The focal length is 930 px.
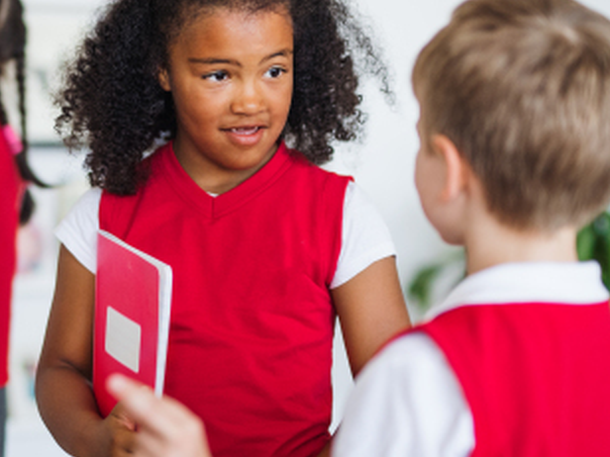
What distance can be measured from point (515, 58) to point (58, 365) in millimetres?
657

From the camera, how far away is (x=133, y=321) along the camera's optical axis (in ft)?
3.02

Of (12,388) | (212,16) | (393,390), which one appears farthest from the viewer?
(12,388)

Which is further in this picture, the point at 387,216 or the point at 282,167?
the point at 387,216

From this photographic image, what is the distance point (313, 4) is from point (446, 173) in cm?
47

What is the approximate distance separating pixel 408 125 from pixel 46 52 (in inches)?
45.9

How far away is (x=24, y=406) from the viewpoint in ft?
9.45

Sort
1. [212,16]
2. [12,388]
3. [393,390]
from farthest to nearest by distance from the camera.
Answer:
1. [12,388]
2. [212,16]
3. [393,390]

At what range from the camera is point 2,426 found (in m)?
1.61

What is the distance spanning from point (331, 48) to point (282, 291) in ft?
1.13

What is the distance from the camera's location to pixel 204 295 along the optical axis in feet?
3.39

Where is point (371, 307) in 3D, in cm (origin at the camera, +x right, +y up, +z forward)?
(7, -9, 105)

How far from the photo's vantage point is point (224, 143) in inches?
41.1

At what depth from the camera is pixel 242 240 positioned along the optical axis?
1.05 metres

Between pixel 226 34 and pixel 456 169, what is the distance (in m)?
0.37

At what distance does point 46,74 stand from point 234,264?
6.71ft

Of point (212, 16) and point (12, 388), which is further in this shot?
point (12, 388)

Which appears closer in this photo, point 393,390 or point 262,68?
point 393,390

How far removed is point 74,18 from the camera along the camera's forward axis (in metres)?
2.90

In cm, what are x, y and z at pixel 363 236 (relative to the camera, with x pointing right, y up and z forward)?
(6, -1, 105)

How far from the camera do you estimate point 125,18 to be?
116cm

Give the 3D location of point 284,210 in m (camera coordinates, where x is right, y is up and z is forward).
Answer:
(-0.02, 0.02, 1.06)

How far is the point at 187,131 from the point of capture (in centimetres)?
111
